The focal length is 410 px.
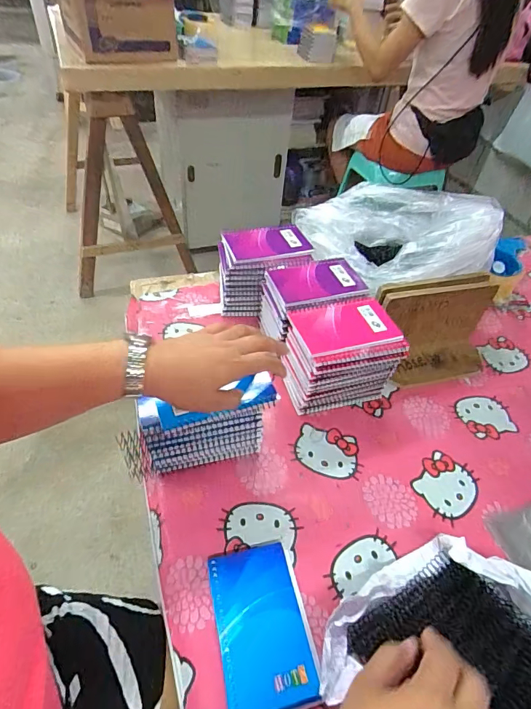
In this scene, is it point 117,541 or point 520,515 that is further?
point 117,541

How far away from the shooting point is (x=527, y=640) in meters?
0.388

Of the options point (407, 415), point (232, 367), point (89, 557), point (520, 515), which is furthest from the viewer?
point (89, 557)

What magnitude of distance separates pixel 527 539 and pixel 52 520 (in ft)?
3.760

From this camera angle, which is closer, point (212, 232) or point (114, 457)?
point (114, 457)

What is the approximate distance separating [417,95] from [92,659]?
1514 millimetres

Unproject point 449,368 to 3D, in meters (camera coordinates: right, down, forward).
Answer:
(0.289, 0.022, 0.648)

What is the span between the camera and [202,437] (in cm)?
47.1

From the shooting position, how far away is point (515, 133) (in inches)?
67.50

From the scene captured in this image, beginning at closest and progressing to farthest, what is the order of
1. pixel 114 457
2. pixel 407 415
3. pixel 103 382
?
pixel 103 382 < pixel 407 415 < pixel 114 457

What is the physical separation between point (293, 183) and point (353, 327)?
5.770 ft

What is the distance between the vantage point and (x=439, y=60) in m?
1.178

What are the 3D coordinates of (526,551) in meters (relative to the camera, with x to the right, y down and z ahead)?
(0.295, 0.222, 0.467)

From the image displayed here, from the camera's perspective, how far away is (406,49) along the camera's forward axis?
1.248m

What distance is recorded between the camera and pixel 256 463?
51.5cm

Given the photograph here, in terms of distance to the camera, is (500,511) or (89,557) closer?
(500,511)

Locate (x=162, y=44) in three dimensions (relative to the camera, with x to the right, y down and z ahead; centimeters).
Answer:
(-30.4, -91.3, 121.9)

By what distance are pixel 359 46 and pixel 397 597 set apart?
1789mm

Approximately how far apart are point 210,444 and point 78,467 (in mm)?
928

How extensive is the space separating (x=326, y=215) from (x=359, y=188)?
0.224 feet

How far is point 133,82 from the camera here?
1223 mm

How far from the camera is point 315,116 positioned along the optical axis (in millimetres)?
1831

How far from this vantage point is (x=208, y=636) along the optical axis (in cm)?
39.4
